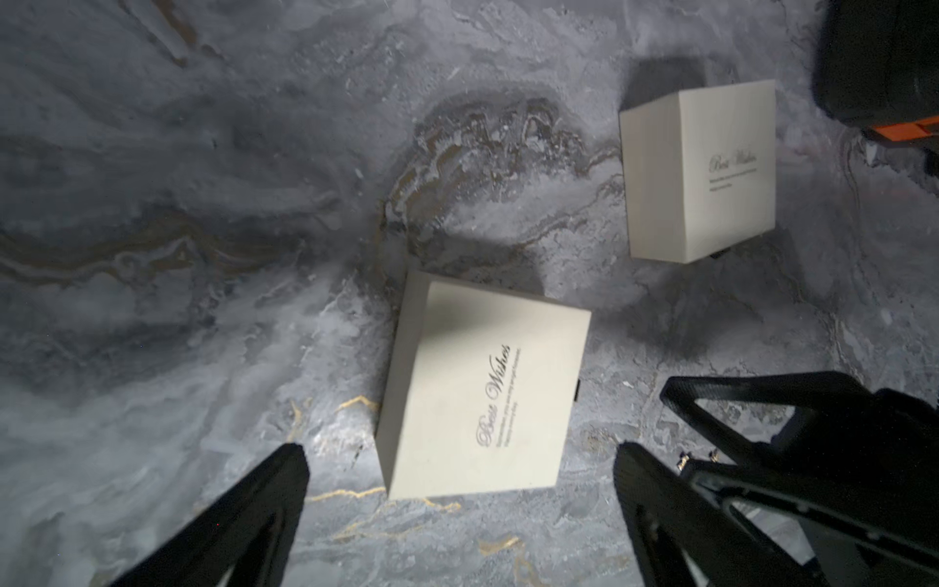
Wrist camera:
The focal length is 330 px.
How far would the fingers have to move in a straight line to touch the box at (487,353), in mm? Approximately 43 mm.
